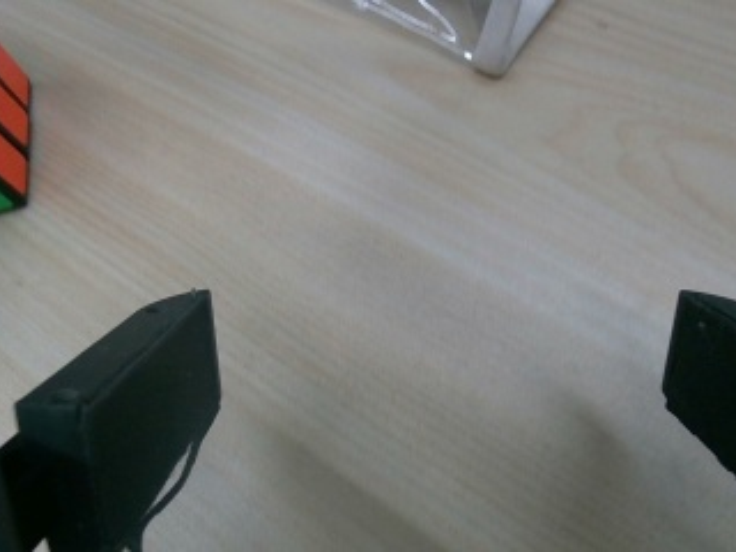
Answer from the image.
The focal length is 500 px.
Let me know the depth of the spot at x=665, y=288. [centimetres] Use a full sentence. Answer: The z-distance from the camera to the spot at x=665, y=288 is 12.2 centimetres.
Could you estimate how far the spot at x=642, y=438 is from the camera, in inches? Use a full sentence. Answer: The range from the camera to the spot at x=642, y=438 is 4.2 inches.
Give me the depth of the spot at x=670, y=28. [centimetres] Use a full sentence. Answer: In camera coordinates, the spot at x=670, y=28 has a depth of 16.5 centimetres.
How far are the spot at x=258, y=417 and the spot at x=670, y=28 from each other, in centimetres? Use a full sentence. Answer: A string stretched from the spot at x=258, y=417 to the spot at x=670, y=28 would measure 18.1 centimetres.
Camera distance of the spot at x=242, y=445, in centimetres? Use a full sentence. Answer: In camera coordinates, the spot at x=242, y=445 has a depth of 11.4 centimetres.
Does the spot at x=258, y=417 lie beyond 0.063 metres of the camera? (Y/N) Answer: Y
